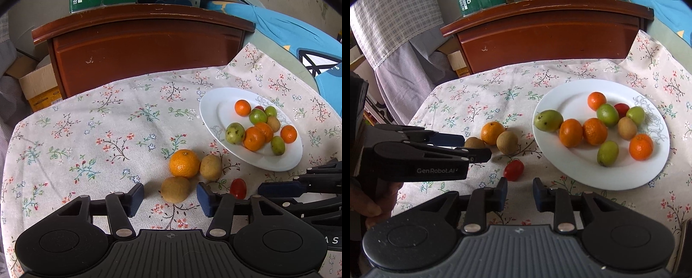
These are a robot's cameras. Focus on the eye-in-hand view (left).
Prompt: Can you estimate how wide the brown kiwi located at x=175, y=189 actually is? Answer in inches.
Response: about 1.2 inches

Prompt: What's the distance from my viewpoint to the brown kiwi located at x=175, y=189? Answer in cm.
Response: about 15.1 centimetres

